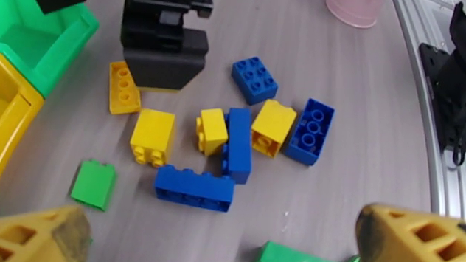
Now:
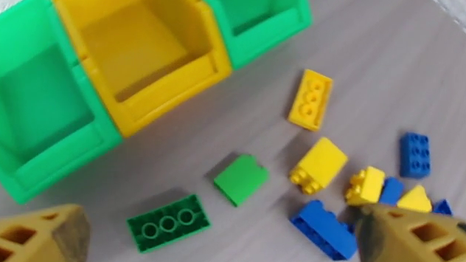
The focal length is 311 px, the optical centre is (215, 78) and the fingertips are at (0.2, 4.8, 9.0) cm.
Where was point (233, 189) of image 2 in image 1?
[91, 195]
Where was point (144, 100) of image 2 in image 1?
out of view
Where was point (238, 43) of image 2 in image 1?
[37, 71]
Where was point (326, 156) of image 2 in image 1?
[153, 123]
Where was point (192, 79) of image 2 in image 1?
[14, 121]
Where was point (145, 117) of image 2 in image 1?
out of view
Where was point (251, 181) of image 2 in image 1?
[102, 180]
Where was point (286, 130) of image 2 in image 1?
[115, 123]
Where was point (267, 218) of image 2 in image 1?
[137, 206]
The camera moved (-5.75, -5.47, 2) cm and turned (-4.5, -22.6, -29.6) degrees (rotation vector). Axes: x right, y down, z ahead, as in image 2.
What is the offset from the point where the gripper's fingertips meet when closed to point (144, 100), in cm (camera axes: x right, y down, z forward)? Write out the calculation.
Same point in image 1: out of view, so can't triangulate
Estimated depth ≈ 26.0 cm
Right of the camera = (x - centre x) * depth / focal length = (144 - 215) * 26.0 / 311 = -5.9 cm
Down from the camera = (y - centre y) * depth / focal length = (100 - 78) * 26.0 / 311 = 1.8 cm
From the fingertips = (right, down, depth) - fingertips = (-5.9, 1.8, 26.0) - (0.2, 4.8, 9.0) = (-6.1, -3.0, 17.0) cm
Between the fingers? no
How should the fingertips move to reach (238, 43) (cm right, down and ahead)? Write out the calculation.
Same point in image 1: (37, 71)
Lens distortion: too large to triangulate
Estimated depth ≈ 29.5 cm
Right of the camera = (x - centre x) * depth / focal length = (238 - 215) * 29.5 / 311 = 2.2 cm
Down from the camera = (y - centre y) * depth / focal length = (43 - 78) * 29.5 / 311 = -3.3 cm
From the fingertips = (right, down, depth) - fingertips = (2.2, -3.3, 29.5) - (0.2, 4.8, 9.0) = (2.0, -8.1, 20.5) cm
Between the fingers? no
